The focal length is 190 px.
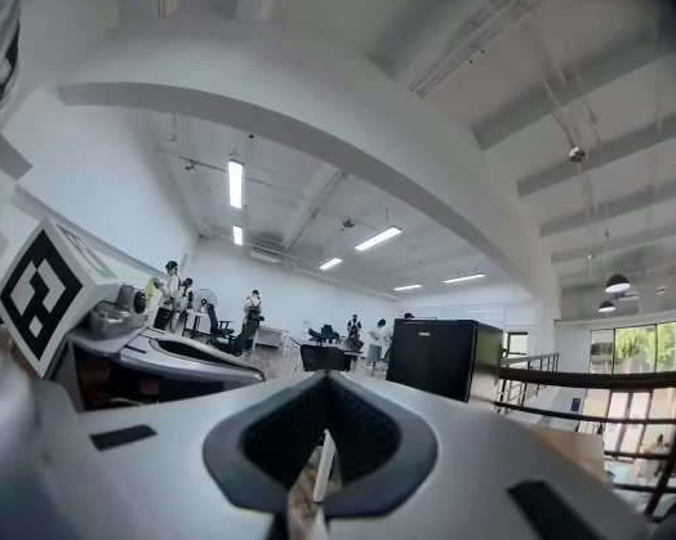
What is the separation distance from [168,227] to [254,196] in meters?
2.127

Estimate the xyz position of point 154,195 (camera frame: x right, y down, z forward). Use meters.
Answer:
(-3.330, -1.425, 2.623)

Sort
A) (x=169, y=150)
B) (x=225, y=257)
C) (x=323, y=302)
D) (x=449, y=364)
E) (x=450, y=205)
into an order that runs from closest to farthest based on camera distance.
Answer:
(x=449, y=364), (x=450, y=205), (x=169, y=150), (x=225, y=257), (x=323, y=302)

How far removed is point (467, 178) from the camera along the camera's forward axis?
1777 mm

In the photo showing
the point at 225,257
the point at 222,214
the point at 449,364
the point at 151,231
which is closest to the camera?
the point at 449,364

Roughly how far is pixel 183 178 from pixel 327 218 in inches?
127.43

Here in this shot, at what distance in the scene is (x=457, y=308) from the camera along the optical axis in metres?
5.457

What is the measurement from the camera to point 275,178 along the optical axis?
330.3 cm

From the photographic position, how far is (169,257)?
3.801m

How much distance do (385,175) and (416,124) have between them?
31.67 inches

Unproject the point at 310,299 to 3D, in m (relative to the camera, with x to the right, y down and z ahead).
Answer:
(-0.924, 0.995, 6.422)

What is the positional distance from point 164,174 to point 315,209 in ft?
10.266

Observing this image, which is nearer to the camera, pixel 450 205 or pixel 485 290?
pixel 450 205

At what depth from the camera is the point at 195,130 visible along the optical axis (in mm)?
2164

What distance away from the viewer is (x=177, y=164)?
2.674 metres

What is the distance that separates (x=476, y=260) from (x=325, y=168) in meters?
4.981

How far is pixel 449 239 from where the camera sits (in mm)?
4705

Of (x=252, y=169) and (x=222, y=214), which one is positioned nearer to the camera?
(x=252, y=169)

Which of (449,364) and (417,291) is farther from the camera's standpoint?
(417,291)

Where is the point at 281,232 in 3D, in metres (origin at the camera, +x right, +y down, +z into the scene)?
(-1.573, -1.066, 5.333)

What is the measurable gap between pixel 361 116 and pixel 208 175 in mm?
3334

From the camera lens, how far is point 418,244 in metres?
5.254

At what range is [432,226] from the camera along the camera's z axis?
4.298 meters
